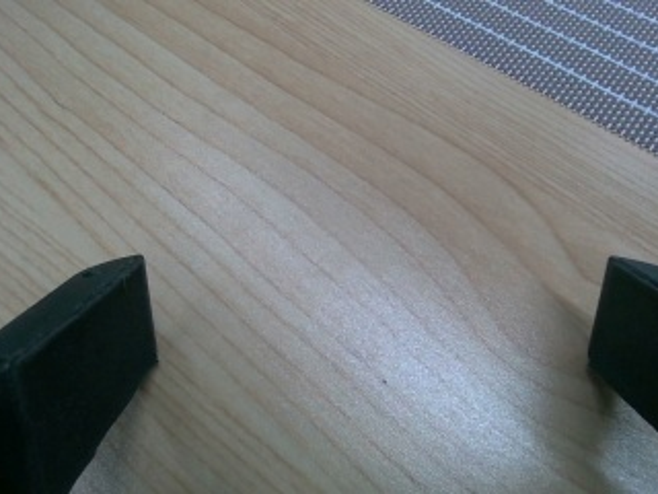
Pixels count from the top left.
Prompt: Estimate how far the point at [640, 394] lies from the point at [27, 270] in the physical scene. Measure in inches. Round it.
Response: Estimated: 5 inches.

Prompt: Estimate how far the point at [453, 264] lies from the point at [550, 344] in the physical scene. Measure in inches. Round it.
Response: Estimated: 1 inch.

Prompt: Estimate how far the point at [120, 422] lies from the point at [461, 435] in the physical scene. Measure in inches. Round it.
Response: Estimated: 3 inches.

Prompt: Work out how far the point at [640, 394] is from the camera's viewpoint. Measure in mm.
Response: The point at [640, 394] sits about 73 millimeters away.

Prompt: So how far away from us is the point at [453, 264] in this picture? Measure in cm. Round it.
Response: It's 10 centimeters away.

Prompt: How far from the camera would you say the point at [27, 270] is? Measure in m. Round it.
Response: Roughly 0.11 meters.

